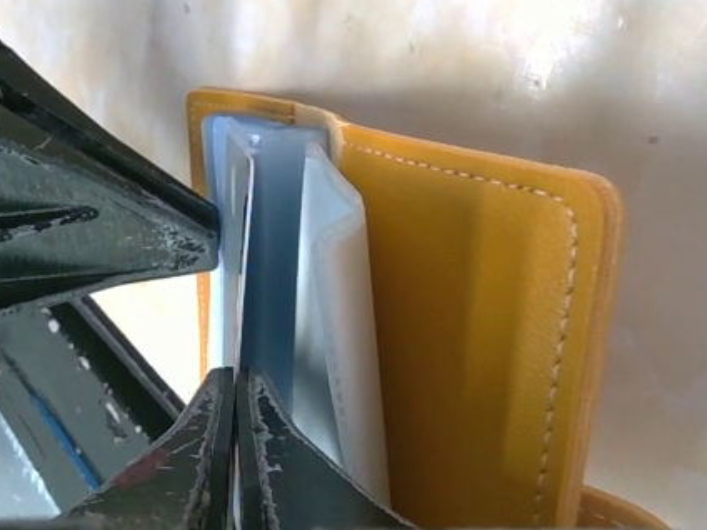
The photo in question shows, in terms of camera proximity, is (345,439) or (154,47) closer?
(345,439)

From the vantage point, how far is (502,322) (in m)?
0.12

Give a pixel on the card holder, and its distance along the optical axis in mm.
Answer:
(484,344), 123 mm

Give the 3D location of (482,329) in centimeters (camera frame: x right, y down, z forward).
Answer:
(2.1, 1.1, 12.3)

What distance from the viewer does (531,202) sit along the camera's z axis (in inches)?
4.54

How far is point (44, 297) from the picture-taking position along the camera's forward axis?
0.612 feet

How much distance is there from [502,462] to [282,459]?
0.150 feet

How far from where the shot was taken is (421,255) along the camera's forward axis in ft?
0.43

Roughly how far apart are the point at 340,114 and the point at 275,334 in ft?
0.18

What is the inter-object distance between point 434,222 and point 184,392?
157 mm

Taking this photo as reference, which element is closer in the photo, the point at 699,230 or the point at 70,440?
the point at 699,230

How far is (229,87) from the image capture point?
0.20m

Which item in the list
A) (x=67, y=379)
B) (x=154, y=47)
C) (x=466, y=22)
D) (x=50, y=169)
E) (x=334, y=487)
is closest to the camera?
(x=334, y=487)

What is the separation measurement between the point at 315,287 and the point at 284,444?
4.2 cm

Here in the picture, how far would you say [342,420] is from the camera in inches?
5.09

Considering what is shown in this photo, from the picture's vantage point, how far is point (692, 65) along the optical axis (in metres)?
0.12

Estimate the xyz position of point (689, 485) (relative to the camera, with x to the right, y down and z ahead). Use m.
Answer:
(0.057, 0.038, 0.130)

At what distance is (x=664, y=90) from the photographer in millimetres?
119
